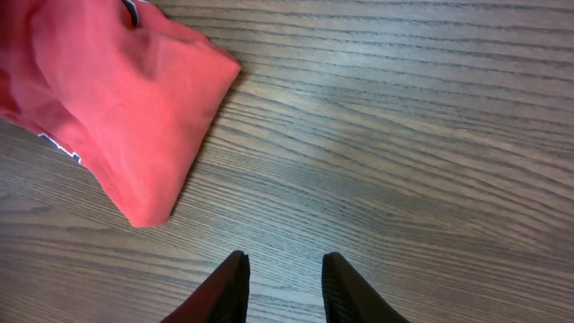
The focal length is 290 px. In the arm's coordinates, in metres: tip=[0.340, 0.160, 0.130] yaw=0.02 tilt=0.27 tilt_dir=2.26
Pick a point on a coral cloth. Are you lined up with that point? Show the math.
Coral cloth: pixel (117, 79)
Where the gripper would land: (316, 167)
Error right in the picture ≈ -0.160 m
Error up in the picture ≈ 0.068 m
Picture right, in the arm's axes = (cos(yaw), sin(yaw)) = (cos(0.02), sin(0.02)) = (1.000, 0.020)
Picture up, in the arm's axes = (-sin(yaw), cos(yaw)) = (-0.020, 1.000)
Move = error right · picture right + error up · picture up = -0.160 · (1.000, 0.020) + 0.068 · (-0.020, 1.000) = (-0.161, 0.065) m
Goal = tip + move = (0.340, 0.160) + (-0.161, 0.065) = (0.179, 0.225) m
Length of the move = √((-0.161)² + 0.065²) = 0.174 m
Lined up (within 0.02 m)? 0.174 ≥ 0.02, so no
